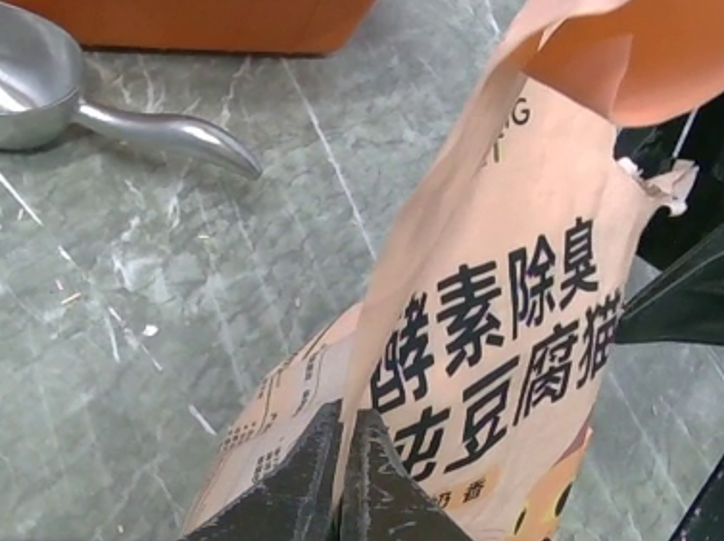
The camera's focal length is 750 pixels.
[request] What's the depth to point (398, 302)? I need it in millimetres. Use a full sentence.
[reply] Point (398, 302) appears at a camera distance of 140 mm.
[request] Depth to point (492, 238), please. I need it in millimetres. Use a full sentence.
[reply] The distance from the camera to point (492, 238) comes out to 172 mm.
[request] Next, the distance between point (45, 511) and point (398, 302). I need it in millimetres. Use a full sentence.
[reply] Measured in 3D, the distance from point (45, 511) to point (398, 302) is 220 mm.
[request] Which has the larger distance to the camera, point (237, 62) or point (121, 417)? Use a full sentence.
[reply] Comparing point (121, 417) and point (237, 62), the more distant object is point (237, 62).
